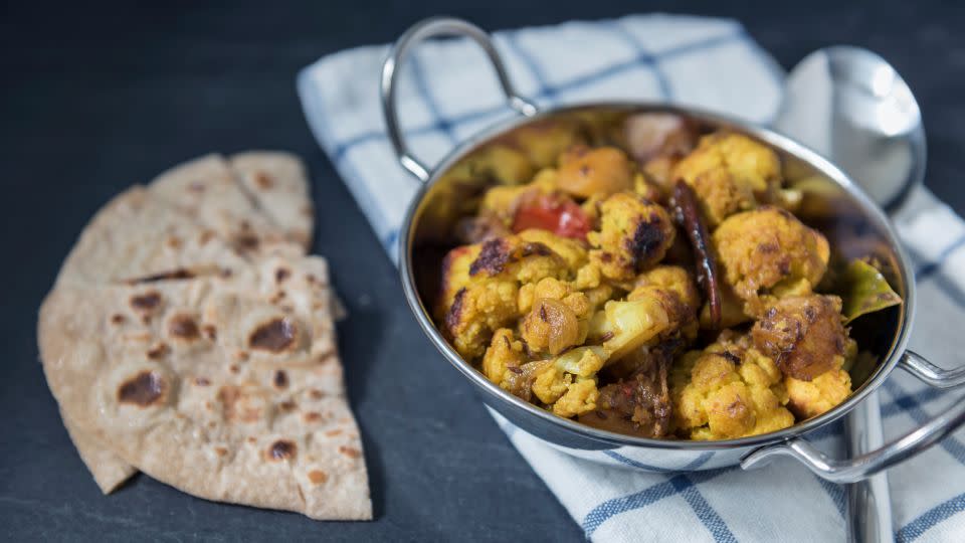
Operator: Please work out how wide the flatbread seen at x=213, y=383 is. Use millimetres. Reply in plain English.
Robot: About 84 mm, judging by the image.
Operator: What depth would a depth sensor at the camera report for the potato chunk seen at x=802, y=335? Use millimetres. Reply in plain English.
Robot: About 419 mm from the camera.
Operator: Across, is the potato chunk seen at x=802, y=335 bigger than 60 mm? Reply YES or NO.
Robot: NO
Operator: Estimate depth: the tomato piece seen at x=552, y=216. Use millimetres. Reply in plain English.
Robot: I'd say 464 mm.
